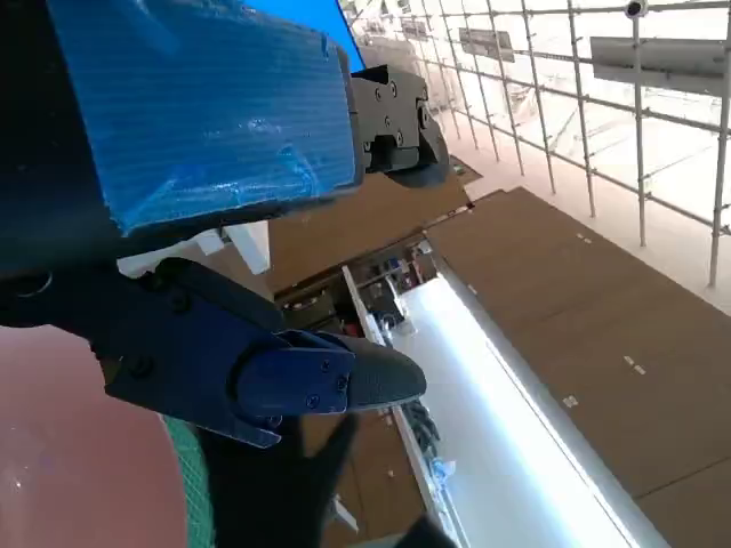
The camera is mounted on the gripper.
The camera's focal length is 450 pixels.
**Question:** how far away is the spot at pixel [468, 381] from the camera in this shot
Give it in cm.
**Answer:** approx. 238.3 cm

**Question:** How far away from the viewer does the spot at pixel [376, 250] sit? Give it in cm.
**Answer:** approx. 334.8 cm

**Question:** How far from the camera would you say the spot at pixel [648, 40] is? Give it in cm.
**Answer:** approx. 249.2 cm

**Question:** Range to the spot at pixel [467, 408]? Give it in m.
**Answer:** approx. 2.265 m

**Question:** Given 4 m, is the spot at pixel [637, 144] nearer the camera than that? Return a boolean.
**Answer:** true

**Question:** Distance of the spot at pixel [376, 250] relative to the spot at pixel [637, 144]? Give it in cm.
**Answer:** approx. 183.2 cm

